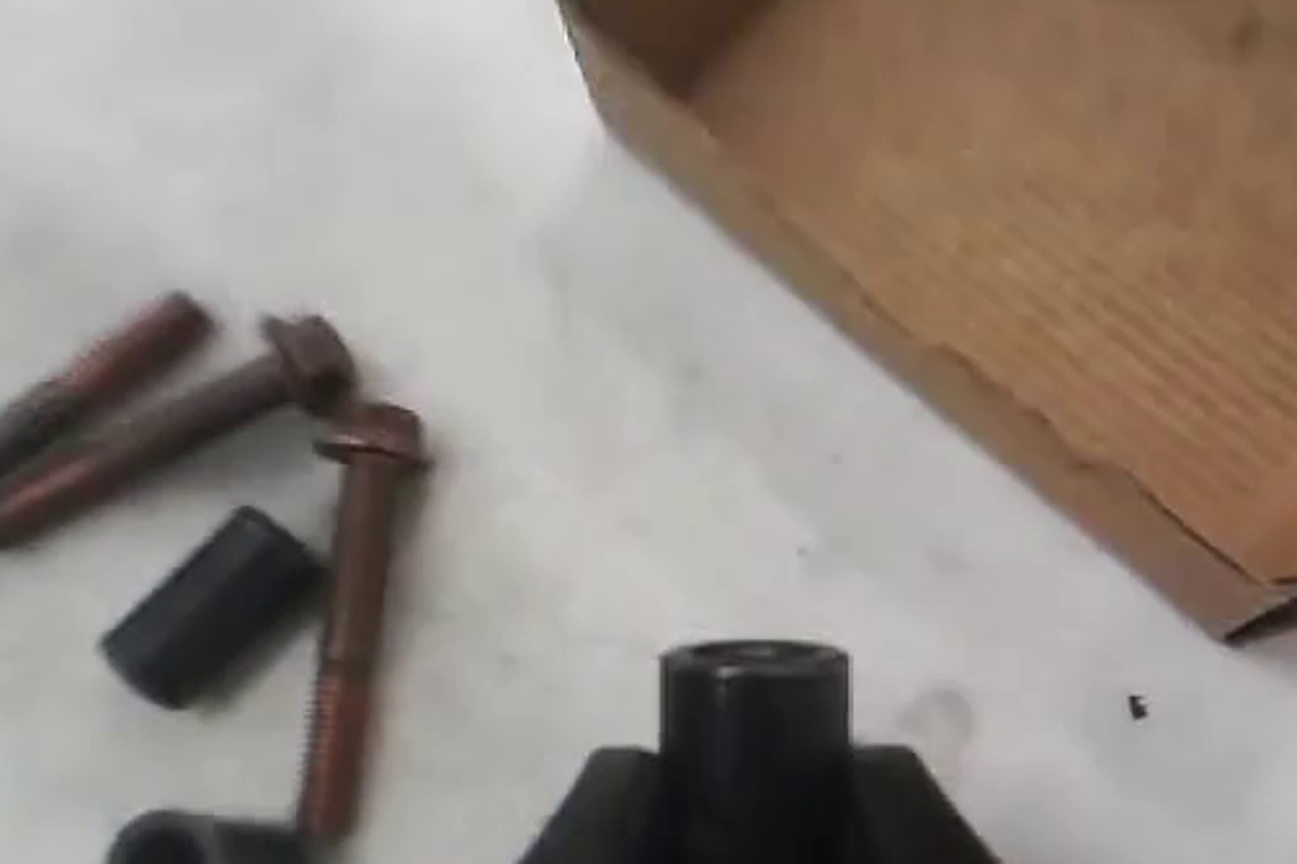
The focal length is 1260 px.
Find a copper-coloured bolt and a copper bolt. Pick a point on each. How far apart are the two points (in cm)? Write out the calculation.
Copper-coloured bolt: at (174, 326), depth ~ 23.7 cm
Copper bolt: at (375, 442), depth ~ 22.2 cm
Difference across the image ~ 4.7 cm
Depth difference = 23.7 - 22.2 = 1.5 cm
Straight-line distance = sqrt(difference across the image**2 + depth difference**2) = sqrt(4.7**2 + 1.5**2) = 4.9 cm
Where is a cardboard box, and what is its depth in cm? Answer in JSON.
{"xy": [1200, 210], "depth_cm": 23.4}
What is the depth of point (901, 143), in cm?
24.1
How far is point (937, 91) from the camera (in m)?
0.243
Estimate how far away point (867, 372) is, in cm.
23.2
